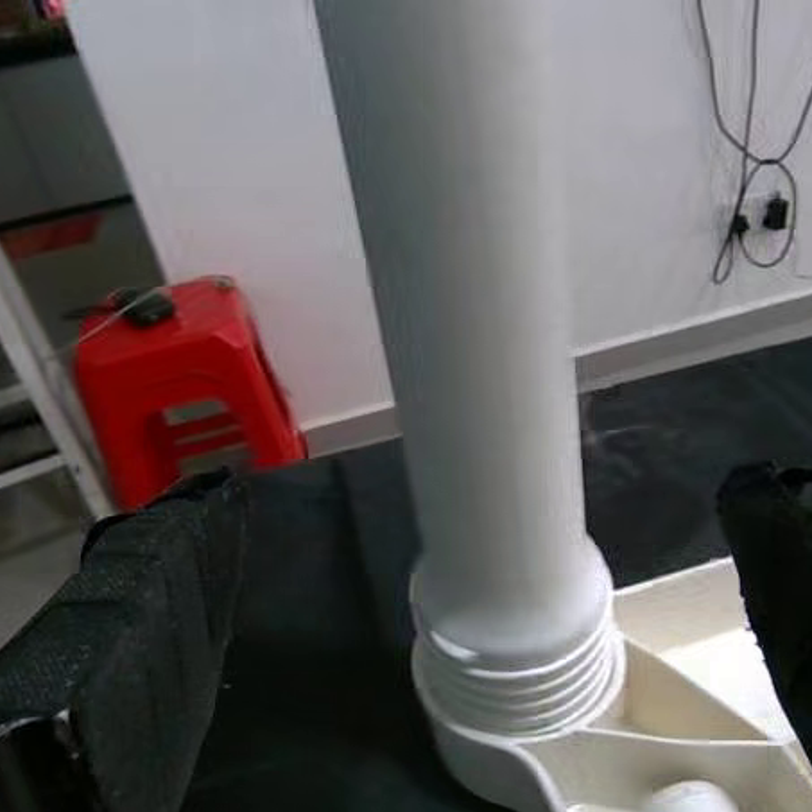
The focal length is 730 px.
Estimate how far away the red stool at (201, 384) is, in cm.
110.3
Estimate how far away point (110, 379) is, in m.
1.07
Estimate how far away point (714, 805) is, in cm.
16.5
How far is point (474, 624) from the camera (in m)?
0.18
